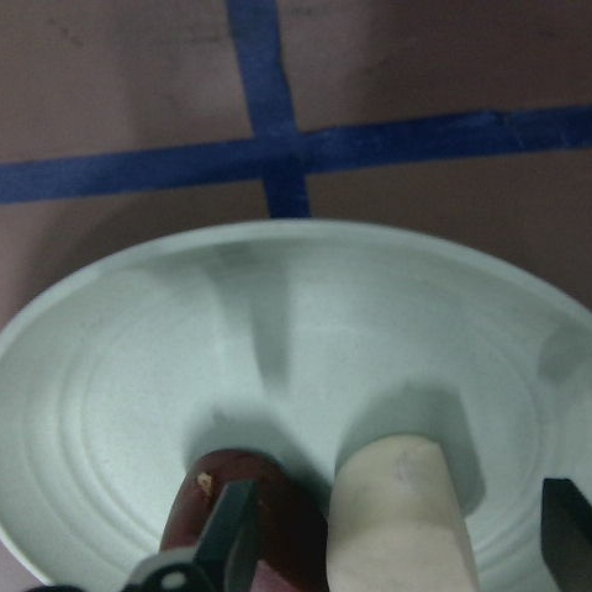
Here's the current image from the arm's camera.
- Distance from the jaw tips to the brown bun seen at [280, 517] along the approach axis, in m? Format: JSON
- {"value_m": 0.010}
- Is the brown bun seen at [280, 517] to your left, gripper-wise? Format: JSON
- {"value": true}
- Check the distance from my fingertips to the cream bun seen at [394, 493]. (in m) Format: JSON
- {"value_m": 0.005}
